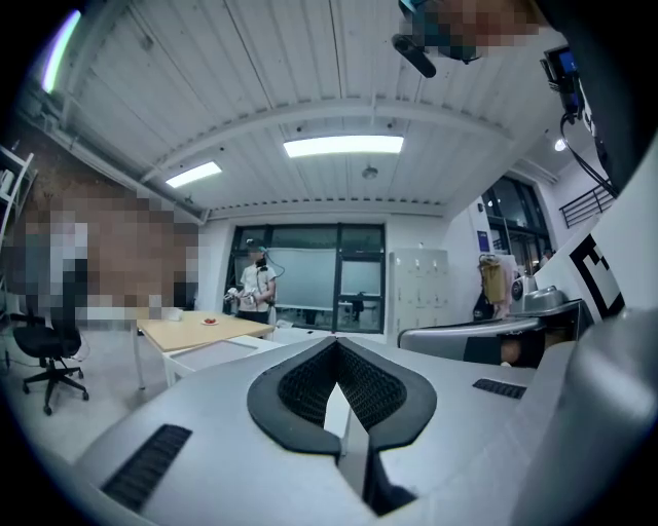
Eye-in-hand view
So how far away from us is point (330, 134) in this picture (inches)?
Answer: Roughly 58.2 in.
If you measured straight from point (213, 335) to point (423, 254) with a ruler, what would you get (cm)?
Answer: Roughly 260.7 cm.
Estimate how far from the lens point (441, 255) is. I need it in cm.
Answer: Roughly 210.5 cm.
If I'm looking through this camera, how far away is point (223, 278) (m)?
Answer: Roughly 3.050 m.
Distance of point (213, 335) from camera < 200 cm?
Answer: Yes.
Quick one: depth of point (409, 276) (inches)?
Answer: Roughly 83.6 in.
